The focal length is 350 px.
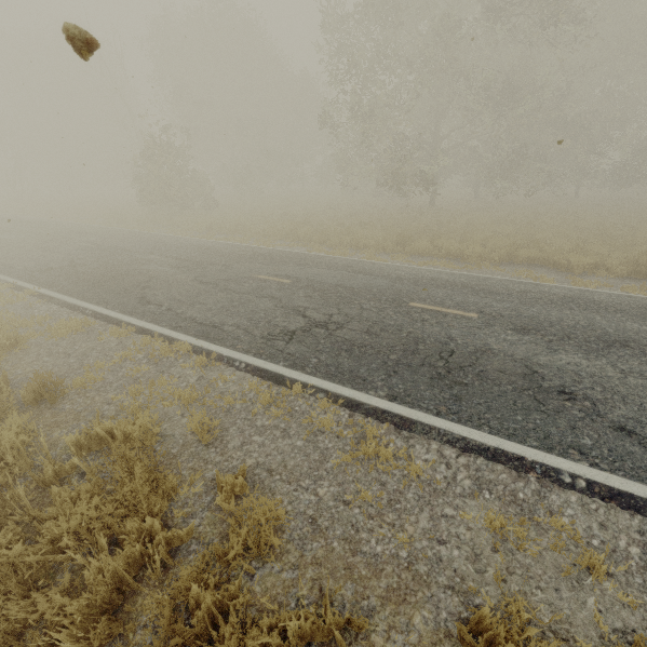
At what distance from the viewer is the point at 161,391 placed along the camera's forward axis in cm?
567

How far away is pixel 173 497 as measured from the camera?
3.80 meters

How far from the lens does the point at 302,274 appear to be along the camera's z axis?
34.2 ft

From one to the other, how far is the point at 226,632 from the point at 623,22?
32376 mm

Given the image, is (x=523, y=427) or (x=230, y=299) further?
(x=230, y=299)

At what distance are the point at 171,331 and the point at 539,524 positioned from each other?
22.7 ft

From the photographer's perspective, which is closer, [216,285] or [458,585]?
[458,585]

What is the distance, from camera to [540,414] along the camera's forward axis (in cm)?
464

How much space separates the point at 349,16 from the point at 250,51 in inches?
585

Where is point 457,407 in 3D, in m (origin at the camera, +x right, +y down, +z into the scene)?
(1.89, 1.18, 4.84)

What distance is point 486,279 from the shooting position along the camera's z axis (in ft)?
32.9

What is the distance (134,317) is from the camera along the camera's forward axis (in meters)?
8.06

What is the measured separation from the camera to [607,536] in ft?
10.9

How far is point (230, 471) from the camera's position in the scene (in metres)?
4.16

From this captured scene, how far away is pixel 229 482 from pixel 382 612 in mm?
1875

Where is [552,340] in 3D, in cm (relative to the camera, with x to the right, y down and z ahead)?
(425, 32, 635)

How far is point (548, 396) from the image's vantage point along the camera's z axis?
4937 millimetres

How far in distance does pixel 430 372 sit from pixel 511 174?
21605 millimetres

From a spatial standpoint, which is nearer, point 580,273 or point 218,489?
point 218,489

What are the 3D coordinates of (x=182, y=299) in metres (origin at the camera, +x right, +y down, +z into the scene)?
(-3.59, -0.61, 8.84)

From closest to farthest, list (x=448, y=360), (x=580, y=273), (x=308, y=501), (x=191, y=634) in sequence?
(x=191, y=634)
(x=308, y=501)
(x=448, y=360)
(x=580, y=273)

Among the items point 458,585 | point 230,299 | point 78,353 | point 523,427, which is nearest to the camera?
point 458,585
